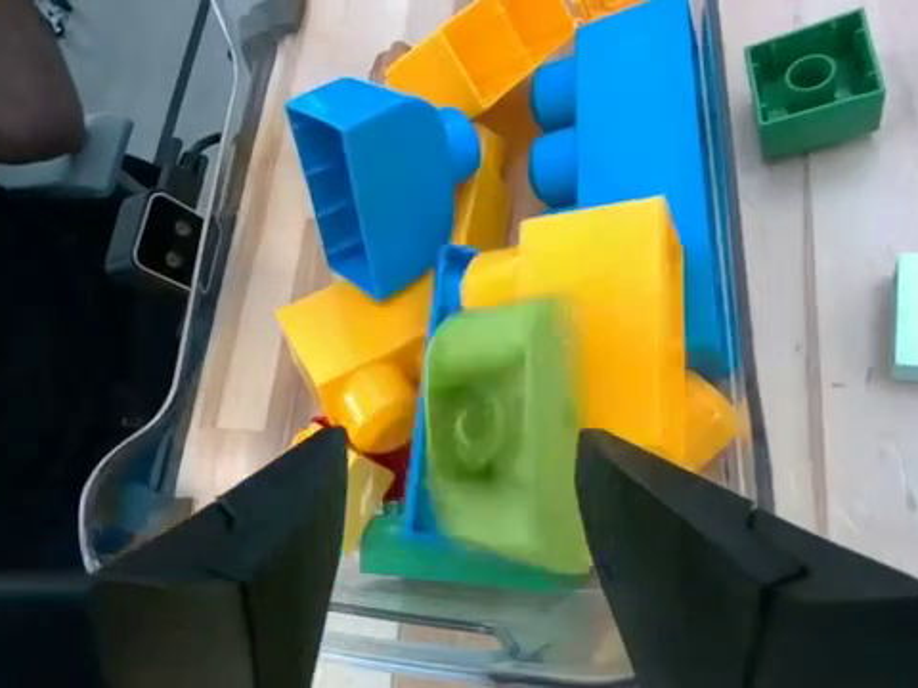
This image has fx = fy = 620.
the dark green brick @ (817, 79) lateral displacement = 0.120 m right
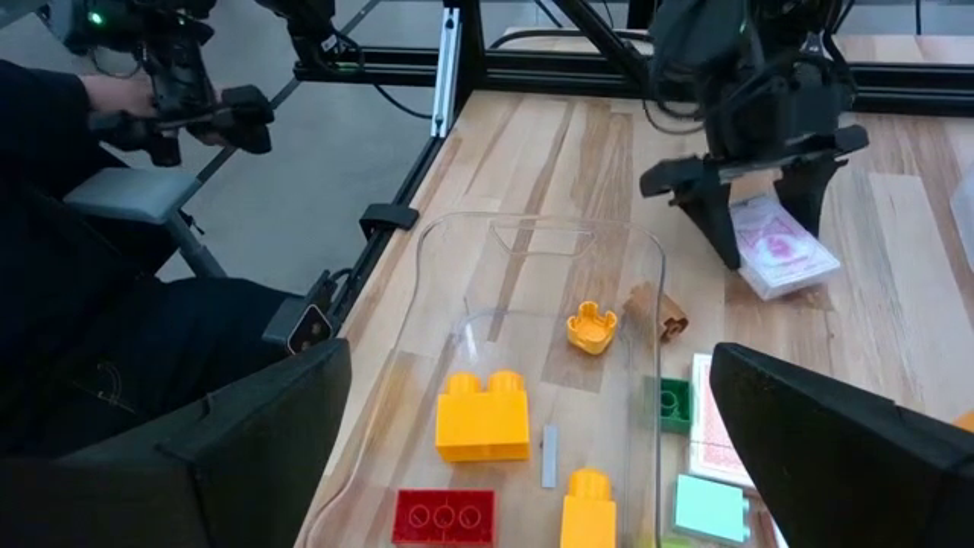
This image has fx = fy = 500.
the pack lateral displacement = 0.235 m right
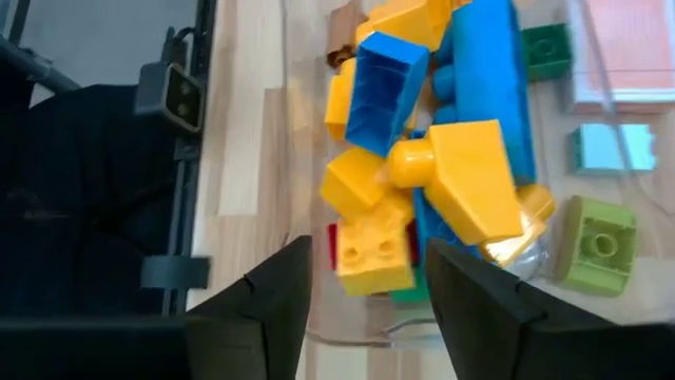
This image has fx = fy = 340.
the yellow brick @ (373, 248) lateral displacement = 0.011 m right
